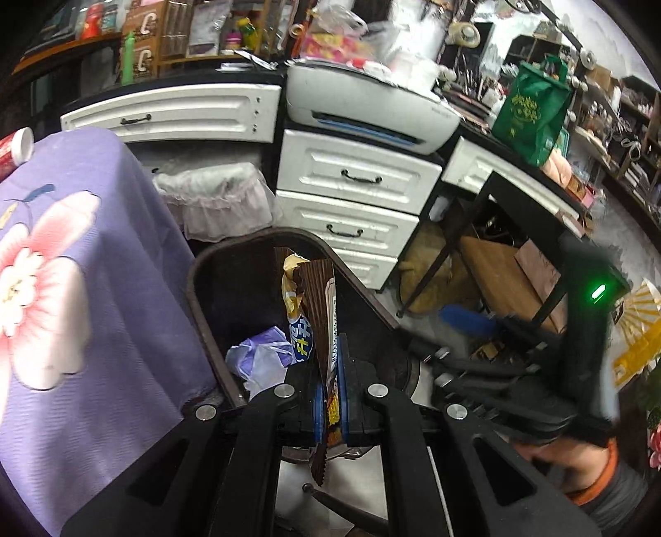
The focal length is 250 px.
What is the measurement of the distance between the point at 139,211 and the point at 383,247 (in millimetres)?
722

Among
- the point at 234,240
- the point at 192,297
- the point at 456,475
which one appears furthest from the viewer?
the point at 234,240

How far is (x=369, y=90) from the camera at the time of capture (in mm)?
425

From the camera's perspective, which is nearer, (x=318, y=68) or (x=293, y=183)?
(x=318, y=68)

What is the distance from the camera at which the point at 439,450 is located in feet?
0.19

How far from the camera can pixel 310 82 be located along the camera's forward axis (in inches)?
16.43

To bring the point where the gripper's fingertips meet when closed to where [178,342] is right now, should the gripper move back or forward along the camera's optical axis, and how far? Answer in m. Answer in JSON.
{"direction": "forward", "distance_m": 0.067}

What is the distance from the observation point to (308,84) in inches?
16.57

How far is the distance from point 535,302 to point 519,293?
0.08 m

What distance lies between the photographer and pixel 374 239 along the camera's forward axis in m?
0.80

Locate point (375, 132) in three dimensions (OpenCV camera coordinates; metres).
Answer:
(0.106, -0.345, 0.528)

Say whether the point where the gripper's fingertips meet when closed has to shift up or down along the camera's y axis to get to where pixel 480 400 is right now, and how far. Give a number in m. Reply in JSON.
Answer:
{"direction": "down", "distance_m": 0.027}

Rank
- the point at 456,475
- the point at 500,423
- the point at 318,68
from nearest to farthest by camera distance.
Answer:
1. the point at 456,475
2. the point at 500,423
3. the point at 318,68

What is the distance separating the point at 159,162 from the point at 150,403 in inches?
33.01

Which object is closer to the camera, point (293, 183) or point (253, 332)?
point (253, 332)

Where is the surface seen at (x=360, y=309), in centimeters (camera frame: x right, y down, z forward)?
(4.0, 4.4, 34.3)

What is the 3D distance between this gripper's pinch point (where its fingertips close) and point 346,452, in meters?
0.15

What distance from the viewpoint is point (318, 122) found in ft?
1.68

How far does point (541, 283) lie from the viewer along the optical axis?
585 millimetres

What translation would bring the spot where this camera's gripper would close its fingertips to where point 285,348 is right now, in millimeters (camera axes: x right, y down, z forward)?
(-88, 104, 343)

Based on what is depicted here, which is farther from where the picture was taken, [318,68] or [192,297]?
[318,68]

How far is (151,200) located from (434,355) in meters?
0.35

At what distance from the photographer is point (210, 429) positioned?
54 mm

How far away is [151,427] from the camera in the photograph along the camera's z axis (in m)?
0.10

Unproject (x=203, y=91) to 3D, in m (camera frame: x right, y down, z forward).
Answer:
(-0.301, -0.437, 0.417)

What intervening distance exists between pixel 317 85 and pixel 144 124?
1.547ft

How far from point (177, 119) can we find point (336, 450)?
732 millimetres
